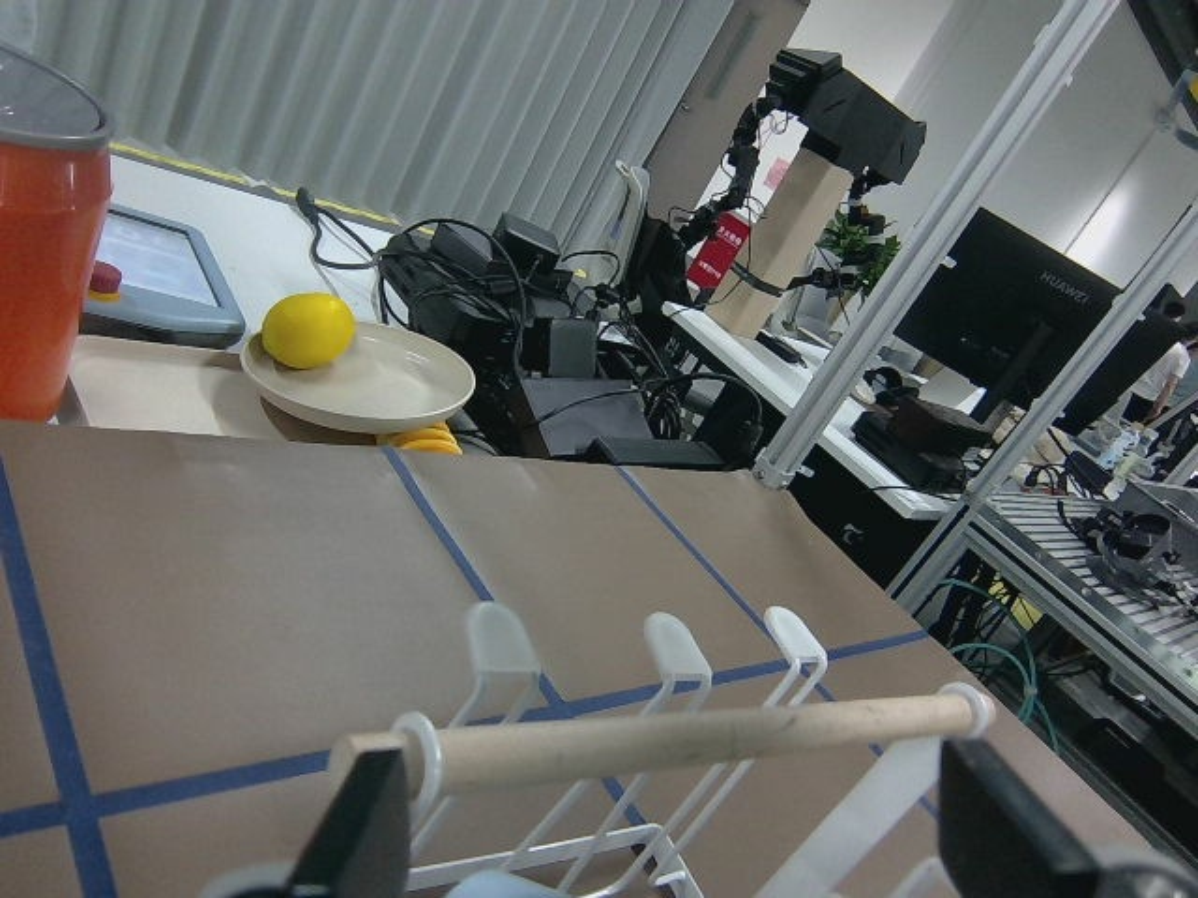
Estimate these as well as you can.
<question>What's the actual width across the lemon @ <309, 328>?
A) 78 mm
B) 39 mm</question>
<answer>A)</answer>
